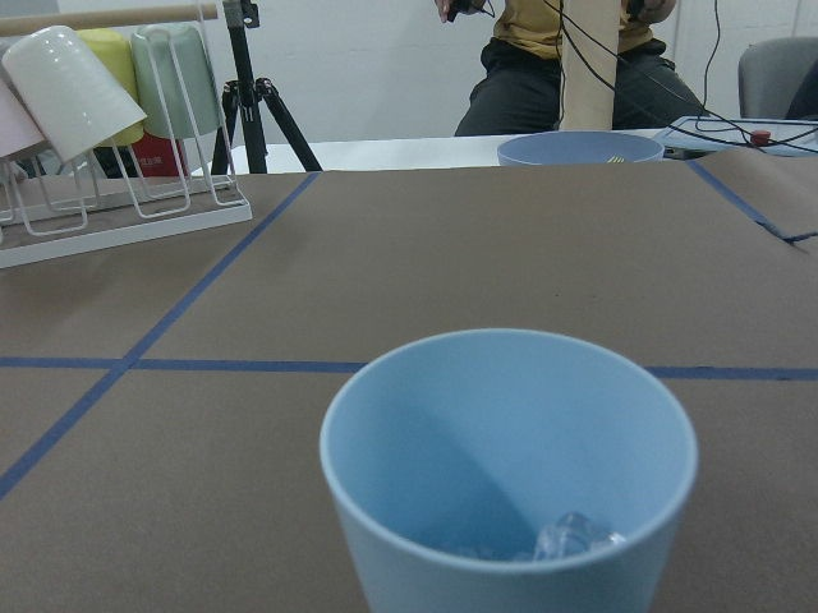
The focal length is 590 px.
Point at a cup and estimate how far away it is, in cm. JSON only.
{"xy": [469, 437], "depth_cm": 16.9}
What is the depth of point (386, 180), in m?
0.628
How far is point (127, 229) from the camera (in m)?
0.497
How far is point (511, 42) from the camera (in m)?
1.555
